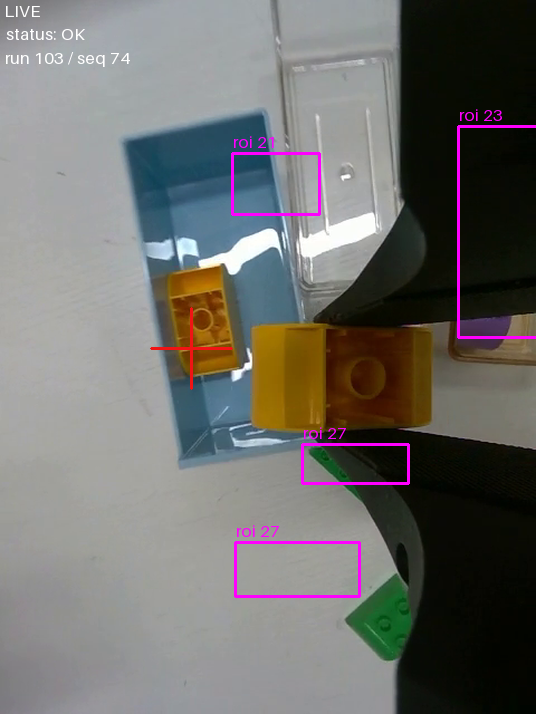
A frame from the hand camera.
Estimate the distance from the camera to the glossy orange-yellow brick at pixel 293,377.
5.1 in
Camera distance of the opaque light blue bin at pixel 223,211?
11.0 in
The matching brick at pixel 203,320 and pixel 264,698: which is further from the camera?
Pixel 264,698
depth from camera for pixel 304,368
5.0 in
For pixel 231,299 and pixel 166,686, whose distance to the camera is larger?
Pixel 166,686
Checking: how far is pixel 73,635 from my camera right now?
11.8 in
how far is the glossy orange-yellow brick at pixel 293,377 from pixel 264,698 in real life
11.2 in
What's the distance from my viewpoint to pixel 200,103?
11.1 in
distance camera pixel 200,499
11.5 in
